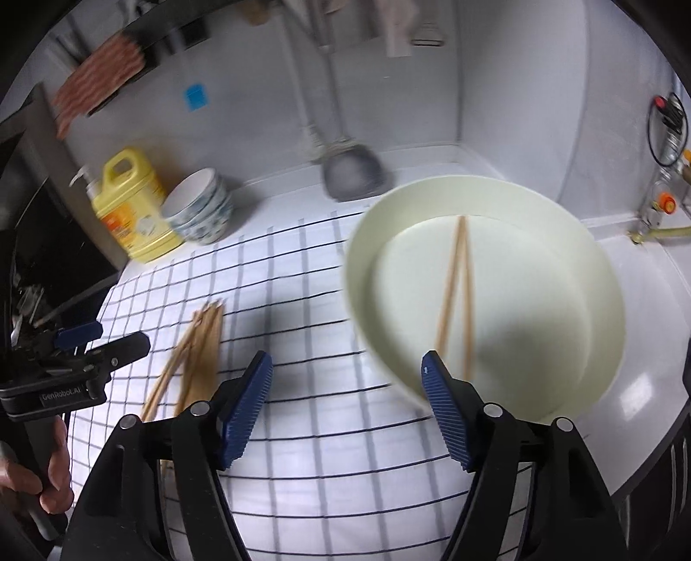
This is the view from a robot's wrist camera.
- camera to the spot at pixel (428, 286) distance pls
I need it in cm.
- Looks like 26.6 cm.
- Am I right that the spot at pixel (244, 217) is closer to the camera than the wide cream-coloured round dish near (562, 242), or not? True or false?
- false
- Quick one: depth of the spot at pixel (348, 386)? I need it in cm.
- About 24.3 cm from the camera.
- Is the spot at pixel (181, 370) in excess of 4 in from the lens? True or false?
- true
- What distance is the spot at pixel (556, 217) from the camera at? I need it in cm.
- Estimated at 24.0 cm.
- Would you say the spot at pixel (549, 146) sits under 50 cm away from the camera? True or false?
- true
